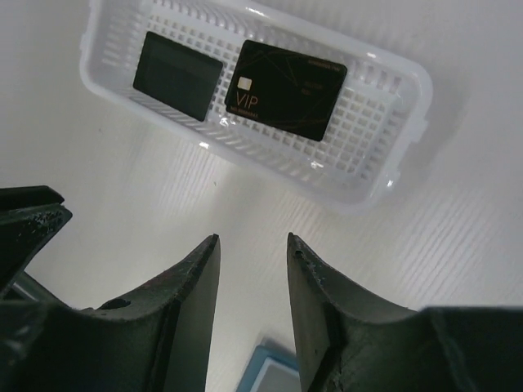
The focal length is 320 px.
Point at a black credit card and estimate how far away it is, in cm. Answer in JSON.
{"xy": [282, 89], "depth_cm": 24.9}
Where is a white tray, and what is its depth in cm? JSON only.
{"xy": [346, 171], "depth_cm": 25.1}
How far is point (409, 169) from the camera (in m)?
0.237
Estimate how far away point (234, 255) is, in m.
0.297
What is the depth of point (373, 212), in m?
0.251
